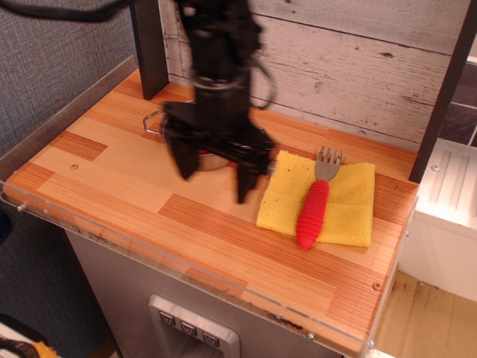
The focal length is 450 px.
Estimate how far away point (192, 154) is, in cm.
40.4
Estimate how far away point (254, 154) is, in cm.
35.3
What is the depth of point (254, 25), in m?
0.31
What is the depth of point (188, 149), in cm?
39.8
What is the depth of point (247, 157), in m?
0.35
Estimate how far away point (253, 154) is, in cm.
35.4
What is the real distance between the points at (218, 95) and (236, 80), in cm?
1.7
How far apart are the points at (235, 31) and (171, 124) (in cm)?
12.1
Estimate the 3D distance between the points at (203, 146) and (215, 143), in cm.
1.2
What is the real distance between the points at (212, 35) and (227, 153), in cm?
10.1
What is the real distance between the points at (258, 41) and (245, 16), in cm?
3.4
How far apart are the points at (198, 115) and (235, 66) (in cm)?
5.1
